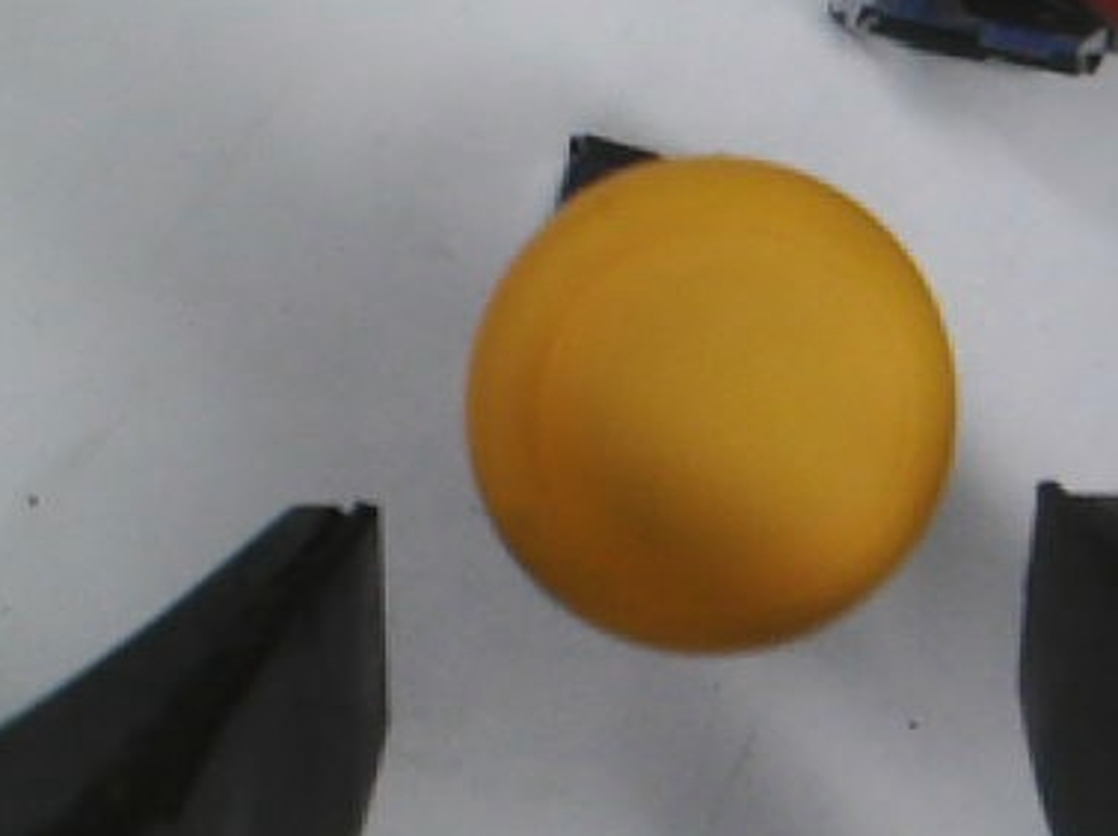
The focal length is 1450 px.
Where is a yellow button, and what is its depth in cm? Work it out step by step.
Location: (716, 383)
Edges: (711, 158), (711, 650)
Size in the image = 650 - 158 = 492 px
Real size: about 3.8 cm
Depth = focal length * real size / size in the image = 1450 * 3.8 / 492 = 11.2 cm
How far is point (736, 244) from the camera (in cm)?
11.0
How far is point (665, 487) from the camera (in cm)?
10.9
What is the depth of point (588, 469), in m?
0.109
